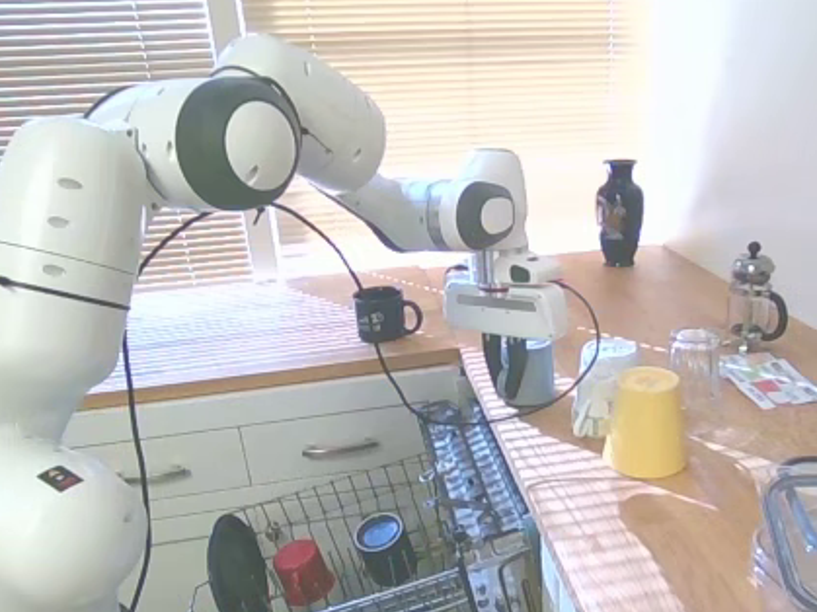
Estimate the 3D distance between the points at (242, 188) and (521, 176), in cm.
50.1
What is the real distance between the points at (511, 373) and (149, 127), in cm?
62.0
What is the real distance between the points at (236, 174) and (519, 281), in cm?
48.9
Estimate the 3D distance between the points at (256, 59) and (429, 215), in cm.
32.1
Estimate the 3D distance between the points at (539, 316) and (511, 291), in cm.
5.1
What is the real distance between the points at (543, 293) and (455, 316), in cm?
17.1
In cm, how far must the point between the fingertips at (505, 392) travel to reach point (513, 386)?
1.7
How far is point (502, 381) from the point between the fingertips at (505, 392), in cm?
2.0
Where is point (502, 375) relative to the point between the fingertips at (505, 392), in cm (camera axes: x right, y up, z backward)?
-0.6, 2.6, 0.9
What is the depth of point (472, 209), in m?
0.926
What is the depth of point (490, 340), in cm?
110.4
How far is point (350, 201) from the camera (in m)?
0.914
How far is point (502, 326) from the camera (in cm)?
107.4
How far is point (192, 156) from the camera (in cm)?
57.3
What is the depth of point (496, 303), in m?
1.073
